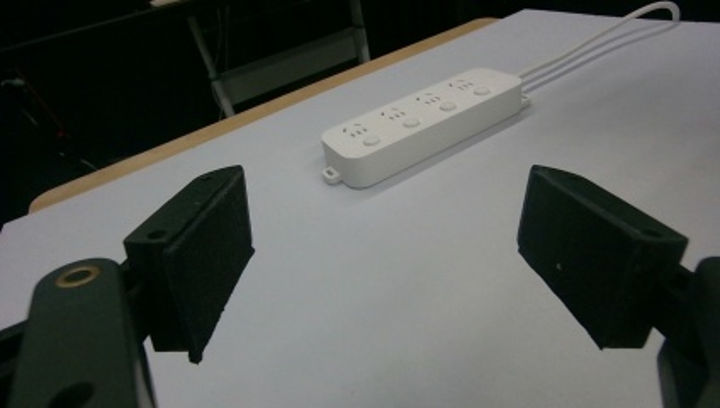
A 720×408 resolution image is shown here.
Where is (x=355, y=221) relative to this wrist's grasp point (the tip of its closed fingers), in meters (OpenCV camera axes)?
(-0.013, 0.012, 0.175)

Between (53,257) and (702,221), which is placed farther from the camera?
(53,257)

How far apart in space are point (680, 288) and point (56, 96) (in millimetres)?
2057

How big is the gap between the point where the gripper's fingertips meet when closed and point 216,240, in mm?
51

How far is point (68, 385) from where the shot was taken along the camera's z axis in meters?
0.05

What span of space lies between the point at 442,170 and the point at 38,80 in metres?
1.88

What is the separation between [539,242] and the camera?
0.10 metres

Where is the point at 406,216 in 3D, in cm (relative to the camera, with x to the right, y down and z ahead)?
(3.5, 0.9, 28.1)

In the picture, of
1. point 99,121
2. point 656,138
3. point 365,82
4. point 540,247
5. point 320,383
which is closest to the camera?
point 540,247

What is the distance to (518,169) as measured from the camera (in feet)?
0.99

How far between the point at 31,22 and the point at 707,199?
1985 millimetres

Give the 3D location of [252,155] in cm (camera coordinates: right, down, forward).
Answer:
(-11.8, -5.3, 40.3)

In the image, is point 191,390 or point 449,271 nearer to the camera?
point 191,390

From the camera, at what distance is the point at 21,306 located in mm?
279

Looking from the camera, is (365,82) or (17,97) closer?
(365,82)

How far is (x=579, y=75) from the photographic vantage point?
1.362 feet

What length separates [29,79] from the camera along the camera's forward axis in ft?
4.87

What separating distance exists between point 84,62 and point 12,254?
1.59 metres

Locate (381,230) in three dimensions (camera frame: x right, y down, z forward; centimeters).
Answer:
(1.5, 1.9, 27.3)

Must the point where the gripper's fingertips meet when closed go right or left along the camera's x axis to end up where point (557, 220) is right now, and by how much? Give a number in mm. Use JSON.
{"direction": "right", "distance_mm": 40}

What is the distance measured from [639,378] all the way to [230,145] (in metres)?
0.41

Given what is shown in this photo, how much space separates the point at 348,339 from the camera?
20.7 centimetres

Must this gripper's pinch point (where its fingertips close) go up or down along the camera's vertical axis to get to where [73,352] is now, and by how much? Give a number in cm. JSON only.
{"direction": "down", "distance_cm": 1.9}

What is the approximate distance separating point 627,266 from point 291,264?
0.714 feet

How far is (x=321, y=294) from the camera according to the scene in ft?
0.77

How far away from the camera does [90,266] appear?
69 mm

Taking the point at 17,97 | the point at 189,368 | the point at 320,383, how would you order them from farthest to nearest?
1. the point at 17,97
2. the point at 189,368
3. the point at 320,383
